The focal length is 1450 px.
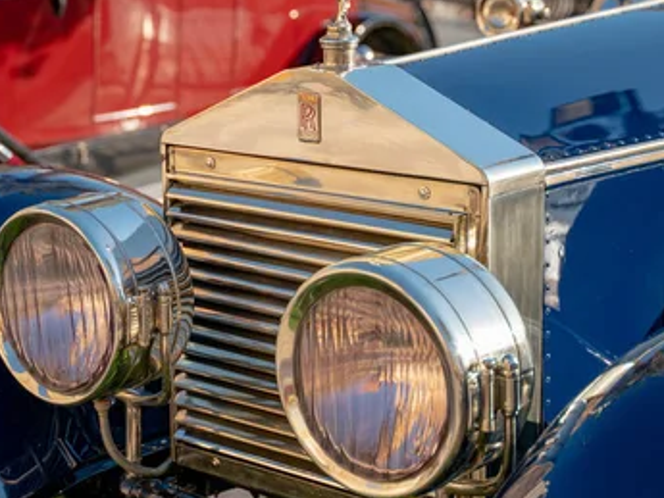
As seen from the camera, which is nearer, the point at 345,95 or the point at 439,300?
the point at 439,300

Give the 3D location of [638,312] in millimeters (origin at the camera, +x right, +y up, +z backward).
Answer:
(528, -109, -2541)

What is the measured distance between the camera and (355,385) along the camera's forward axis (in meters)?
2.05

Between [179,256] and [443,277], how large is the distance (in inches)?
21.6

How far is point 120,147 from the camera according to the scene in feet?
22.5

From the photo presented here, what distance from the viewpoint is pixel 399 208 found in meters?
2.29

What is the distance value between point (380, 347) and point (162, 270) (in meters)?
0.46

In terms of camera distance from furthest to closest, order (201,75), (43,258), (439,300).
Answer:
(201,75)
(43,258)
(439,300)

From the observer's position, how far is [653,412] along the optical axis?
6.04 feet

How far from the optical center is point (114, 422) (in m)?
2.75

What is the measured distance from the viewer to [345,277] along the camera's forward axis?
1987 mm

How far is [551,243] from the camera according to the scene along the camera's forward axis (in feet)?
7.72

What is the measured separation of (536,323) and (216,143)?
0.63 m

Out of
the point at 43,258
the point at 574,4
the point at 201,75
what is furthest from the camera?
the point at 574,4

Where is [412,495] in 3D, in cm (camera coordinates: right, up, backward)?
(11, -34, -201)

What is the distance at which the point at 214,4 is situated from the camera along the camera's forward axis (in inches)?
288

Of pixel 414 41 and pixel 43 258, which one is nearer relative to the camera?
pixel 43 258

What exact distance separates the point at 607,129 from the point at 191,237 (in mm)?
745

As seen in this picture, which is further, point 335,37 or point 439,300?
point 335,37

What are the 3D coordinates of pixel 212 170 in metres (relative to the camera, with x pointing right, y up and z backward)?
(-0.21, 0.14, -2.54)

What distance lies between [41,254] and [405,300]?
27.1 inches

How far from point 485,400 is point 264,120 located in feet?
2.35

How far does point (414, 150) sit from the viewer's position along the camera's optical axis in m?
2.26
